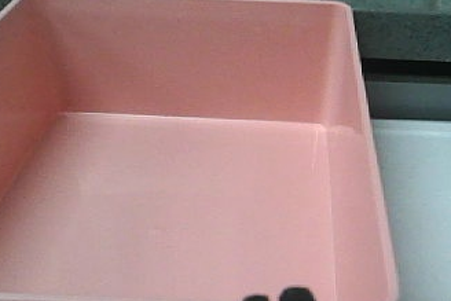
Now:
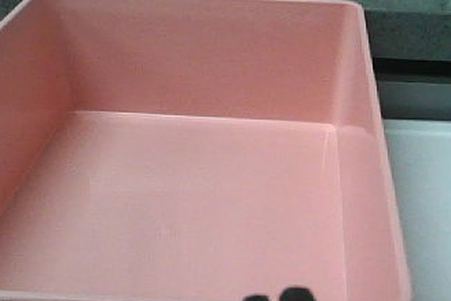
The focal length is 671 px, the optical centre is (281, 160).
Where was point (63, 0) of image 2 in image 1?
[52, 1]
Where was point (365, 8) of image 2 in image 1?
[353, 9]
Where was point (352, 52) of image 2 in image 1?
[341, 53]
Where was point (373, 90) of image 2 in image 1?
[361, 90]
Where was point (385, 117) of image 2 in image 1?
[374, 117]
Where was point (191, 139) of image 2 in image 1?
[181, 140]
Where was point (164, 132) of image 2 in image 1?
[154, 133]
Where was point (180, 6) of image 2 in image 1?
[169, 7]
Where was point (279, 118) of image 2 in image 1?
[269, 119]
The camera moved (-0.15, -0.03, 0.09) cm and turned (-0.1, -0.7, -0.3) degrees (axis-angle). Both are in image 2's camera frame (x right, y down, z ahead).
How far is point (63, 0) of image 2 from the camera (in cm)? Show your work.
Match in image 1: (52, 1)
Lens distortion: small
With the camera's turn undone = (52, 1) rotated by (0.1, 0.7, 0.3) degrees = (62, -1)
Parallax in x = 62 - 63 = -1 px, too small to triangulate
Depth ≈ 48.8 cm
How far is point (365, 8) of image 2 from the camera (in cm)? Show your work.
Match in image 1: (353, 9)
Lens distortion: small
With the camera's turn undone = (353, 9) rotated by (0.1, 0.7, 0.3) degrees = (362, 8)
Parallax in x = 362 - 365 = -3 px, too small to triangulate
Depth ≈ 50.1 cm
